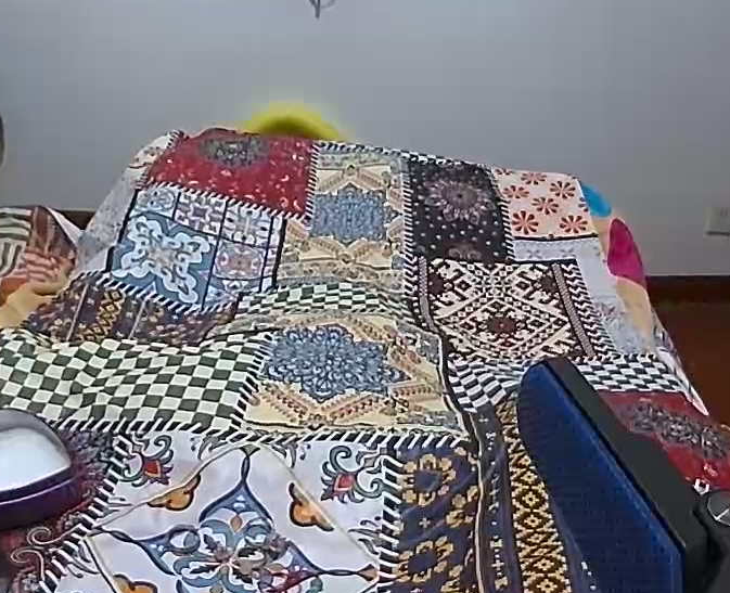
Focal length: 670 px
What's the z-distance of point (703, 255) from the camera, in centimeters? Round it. 181 cm
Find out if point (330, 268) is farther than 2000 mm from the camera No
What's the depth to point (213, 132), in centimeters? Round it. 104 cm
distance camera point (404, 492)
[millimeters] 447 mm
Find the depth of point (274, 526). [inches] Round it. 17 in
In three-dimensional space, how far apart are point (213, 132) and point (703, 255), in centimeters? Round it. 148 cm
